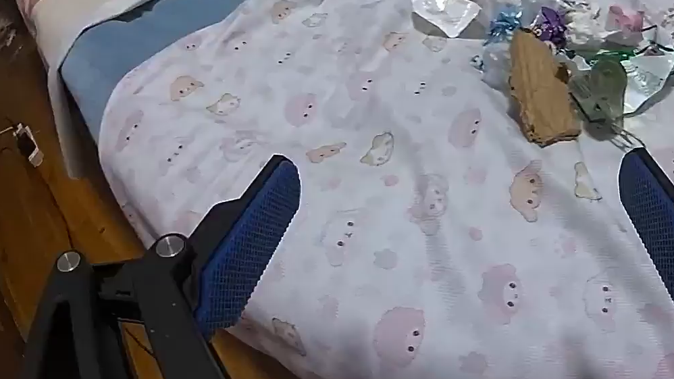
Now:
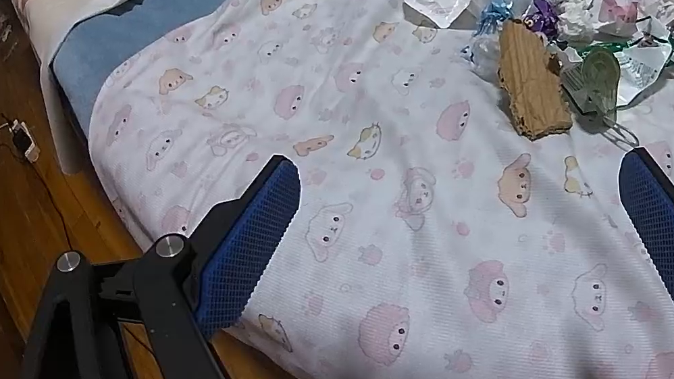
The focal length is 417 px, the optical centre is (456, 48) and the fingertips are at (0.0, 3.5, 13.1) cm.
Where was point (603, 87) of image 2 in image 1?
[611, 95]
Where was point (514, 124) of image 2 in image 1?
[524, 131]
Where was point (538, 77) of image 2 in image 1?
[548, 85]
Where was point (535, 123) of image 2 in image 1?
[545, 130]
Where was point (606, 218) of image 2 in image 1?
[615, 222]
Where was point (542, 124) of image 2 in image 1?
[552, 131]
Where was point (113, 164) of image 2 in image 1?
[124, 169]
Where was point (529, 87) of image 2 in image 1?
[539, 95]
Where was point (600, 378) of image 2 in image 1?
[611, 378]
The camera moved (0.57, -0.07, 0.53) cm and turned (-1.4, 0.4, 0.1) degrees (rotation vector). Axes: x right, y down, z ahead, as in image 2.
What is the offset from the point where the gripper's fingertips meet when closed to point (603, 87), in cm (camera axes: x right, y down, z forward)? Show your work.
Match in image 1: (611, 95)
Lens distortion: small
Without the rotation = (611, 95) rotated by (1.4, -0.4, -0.1) degrees = (607, 84)
Shift in x = 607 - 603 = 4 px, too small to triangulate
Depth ≈ 28.1 cm
Right of the camera ≈ 10.4 cm
Down from the camera ≈ 2.8 cm
From the fingertips = (right, down, depth) - fingertips = (10.4, 2.8, 28.1) - (0.0, 3.5, 13.1) = (10.4, -0.7, 15.0) cm
If I closed now, would that point be between the fingertips? no
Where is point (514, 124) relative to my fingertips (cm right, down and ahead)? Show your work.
Match in image 1: (524, 131)
Lens distortion: small
Without the rotation = (524, 131) rotated by (1.4, -0.4, -0.1) degrees = (521, 120)
Shift in x = 521 - 514 = 7 px, too small to triangulate
Depth ≈ 26.2 cm
Right of the camera = (x - centre x) × depth / focal length = (514 - 456) × 26.2 / 417 = 3.6 cm
Down from the camera = (y - centre y) × depth / focal length = (124 - 48) × 26.2 / 417 = 4.8 cm
From the fingertips = (right, down, depth) - fingertips = (3.6, 4.8, 26.2) - (0.0, 3.5, 13.1) = (3.6, 1.3, 13.1) cm
If I closed now, would that point be between the fingertips? no
